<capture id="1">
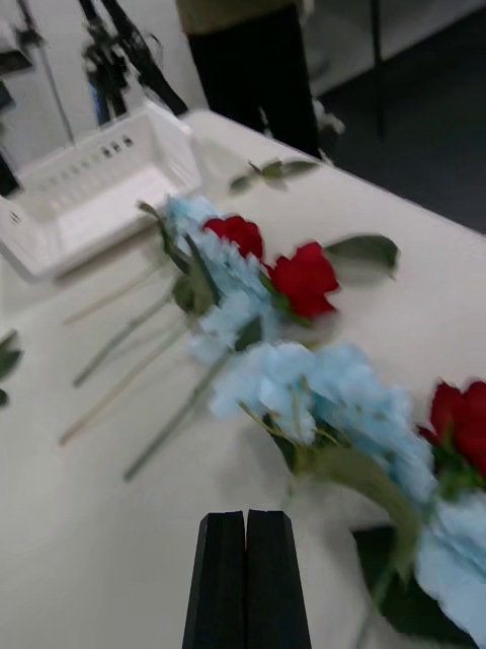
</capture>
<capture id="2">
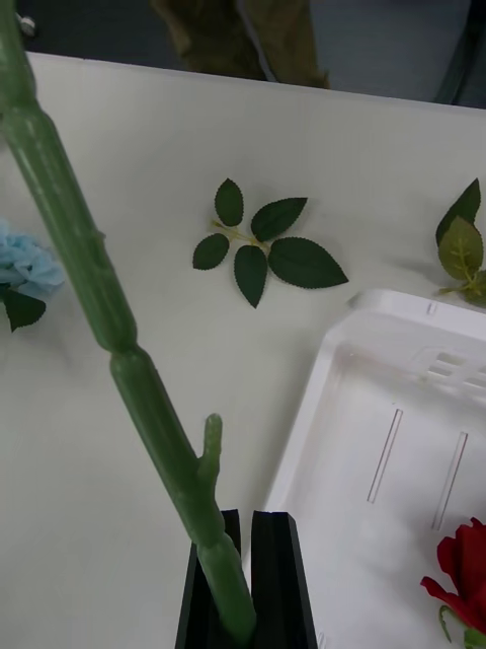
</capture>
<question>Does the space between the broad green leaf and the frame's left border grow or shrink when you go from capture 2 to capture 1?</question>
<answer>grow</answer>
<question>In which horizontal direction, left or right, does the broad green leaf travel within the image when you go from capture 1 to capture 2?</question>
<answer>left</answer>
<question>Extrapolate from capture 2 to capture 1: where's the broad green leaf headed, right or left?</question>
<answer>right</answer>
